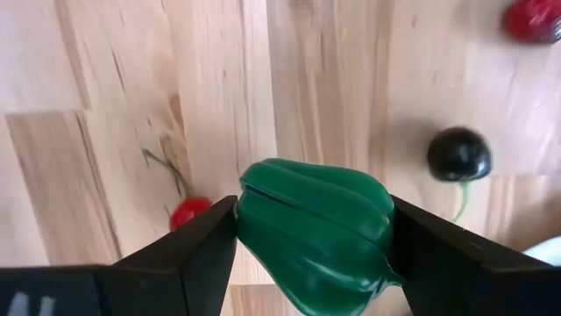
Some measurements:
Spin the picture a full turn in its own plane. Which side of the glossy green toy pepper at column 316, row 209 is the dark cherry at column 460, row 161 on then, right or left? Right
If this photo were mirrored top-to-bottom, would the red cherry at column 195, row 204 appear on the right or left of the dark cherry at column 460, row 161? Left
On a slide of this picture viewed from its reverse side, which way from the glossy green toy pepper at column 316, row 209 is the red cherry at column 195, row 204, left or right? Right
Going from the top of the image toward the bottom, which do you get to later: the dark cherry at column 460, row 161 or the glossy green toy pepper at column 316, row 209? The glossy green toy pepper
